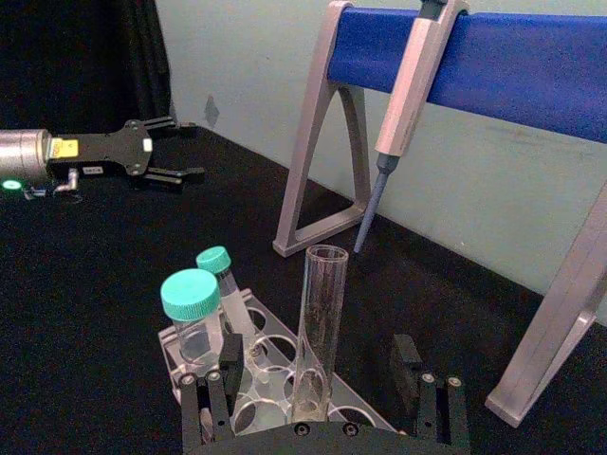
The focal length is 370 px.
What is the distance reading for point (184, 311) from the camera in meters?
0.213

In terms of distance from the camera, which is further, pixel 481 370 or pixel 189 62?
pixel 189 62

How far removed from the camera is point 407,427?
0.932 feet

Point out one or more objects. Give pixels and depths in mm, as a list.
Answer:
- tube (318, 323): 139 mm

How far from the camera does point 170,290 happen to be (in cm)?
22.0

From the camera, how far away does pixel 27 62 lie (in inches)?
31.81

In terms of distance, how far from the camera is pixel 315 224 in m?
0.510

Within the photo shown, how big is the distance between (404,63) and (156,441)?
339 millimetres

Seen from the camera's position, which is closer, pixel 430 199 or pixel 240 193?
pixel 430 199

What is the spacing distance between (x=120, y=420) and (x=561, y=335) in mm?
326

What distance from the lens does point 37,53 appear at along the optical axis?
81.2 cm

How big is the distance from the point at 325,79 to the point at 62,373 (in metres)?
0.371

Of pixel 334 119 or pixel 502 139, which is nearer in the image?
pixel 502 139

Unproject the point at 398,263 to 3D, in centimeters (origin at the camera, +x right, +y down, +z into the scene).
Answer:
(11.8, 4.4, 45.2)

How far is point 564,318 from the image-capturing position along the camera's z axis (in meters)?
0.247

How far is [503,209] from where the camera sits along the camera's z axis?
41.6cm

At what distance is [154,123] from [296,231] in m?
0.218

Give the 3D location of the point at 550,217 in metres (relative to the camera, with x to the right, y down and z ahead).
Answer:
(0.256, -0.010, 0.381)
